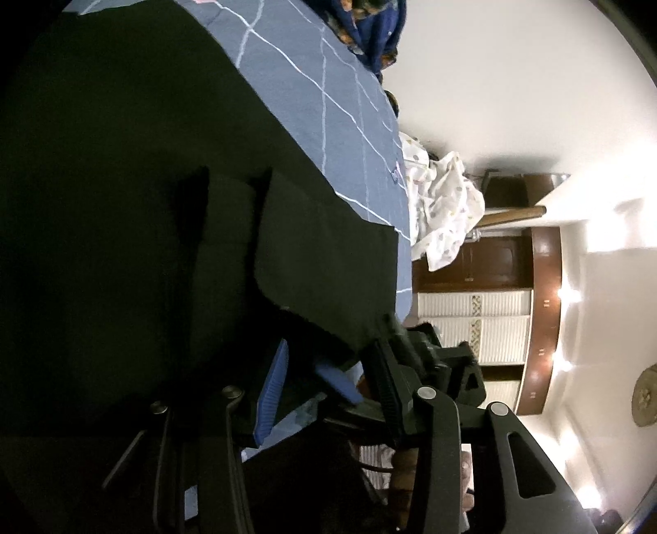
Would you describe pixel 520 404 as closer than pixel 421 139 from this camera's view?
No

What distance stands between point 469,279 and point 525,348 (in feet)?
5.71

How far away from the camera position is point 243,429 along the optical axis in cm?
6.4

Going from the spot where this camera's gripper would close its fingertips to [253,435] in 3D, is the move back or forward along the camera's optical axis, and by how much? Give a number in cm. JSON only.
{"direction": "back", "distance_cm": 6.8}

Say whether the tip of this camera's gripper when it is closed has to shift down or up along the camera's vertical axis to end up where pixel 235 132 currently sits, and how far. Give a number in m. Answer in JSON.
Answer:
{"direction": "up", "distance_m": 0.112}

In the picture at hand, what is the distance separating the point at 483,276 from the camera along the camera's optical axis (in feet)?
11.99

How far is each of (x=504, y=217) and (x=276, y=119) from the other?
2766 millimetres

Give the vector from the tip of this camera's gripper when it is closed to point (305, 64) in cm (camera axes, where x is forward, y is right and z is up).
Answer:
(6.8, -2.6, 26.2)

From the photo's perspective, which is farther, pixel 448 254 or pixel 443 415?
pixel 448 254

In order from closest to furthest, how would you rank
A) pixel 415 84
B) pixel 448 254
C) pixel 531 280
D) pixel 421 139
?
pixel 415 84 → pixel 421 139 → pixel 448 254 → pixel 531 280

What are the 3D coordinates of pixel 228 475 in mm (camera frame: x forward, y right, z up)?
(45, -25, -49)

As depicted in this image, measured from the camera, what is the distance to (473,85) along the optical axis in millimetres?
546

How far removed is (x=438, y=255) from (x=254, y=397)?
109.5 centimetres

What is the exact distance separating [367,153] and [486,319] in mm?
4319

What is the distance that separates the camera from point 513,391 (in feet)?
11.30

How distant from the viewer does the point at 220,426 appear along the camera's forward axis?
0.06 metres

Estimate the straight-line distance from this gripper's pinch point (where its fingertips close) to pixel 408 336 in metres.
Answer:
0.05

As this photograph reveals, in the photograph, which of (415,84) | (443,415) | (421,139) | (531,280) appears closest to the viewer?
(443,415)

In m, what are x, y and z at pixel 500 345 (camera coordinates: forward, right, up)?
(3.592, 2.984, -1.171)

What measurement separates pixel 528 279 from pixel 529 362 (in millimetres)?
1504

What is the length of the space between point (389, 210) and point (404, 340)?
35.8 cm

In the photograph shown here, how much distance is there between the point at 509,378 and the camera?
11.579ft

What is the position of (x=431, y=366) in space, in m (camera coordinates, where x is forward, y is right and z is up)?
(0.144, 0.064, -0.055)

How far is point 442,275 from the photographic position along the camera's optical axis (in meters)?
3.91

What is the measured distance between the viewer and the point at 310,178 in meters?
0.18

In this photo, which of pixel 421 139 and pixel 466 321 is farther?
pixel 466 321

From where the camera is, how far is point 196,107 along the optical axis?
8.8 centimetres
